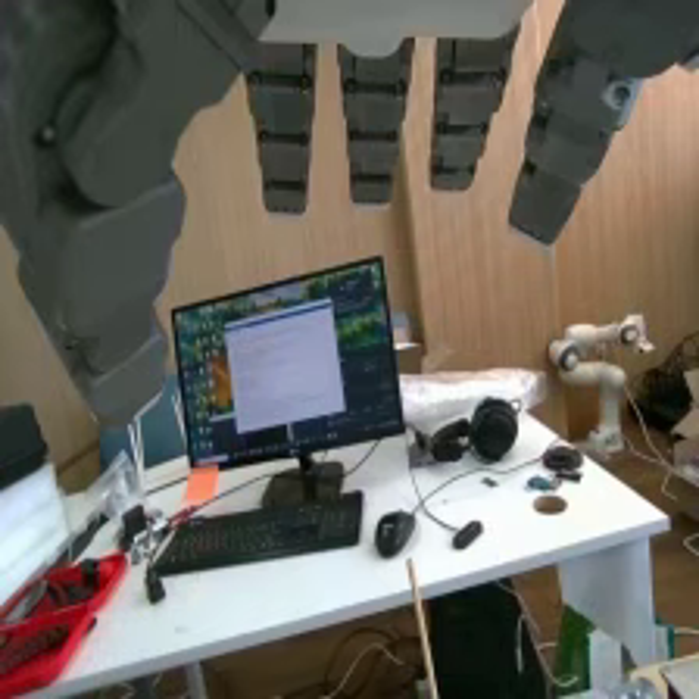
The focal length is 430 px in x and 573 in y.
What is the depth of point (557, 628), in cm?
158.3
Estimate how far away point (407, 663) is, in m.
1.551
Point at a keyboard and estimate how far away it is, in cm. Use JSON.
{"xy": [322, 525], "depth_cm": 88.5}
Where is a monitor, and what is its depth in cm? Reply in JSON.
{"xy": [301, 366], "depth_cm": 104.2}
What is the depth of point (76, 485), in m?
2.509
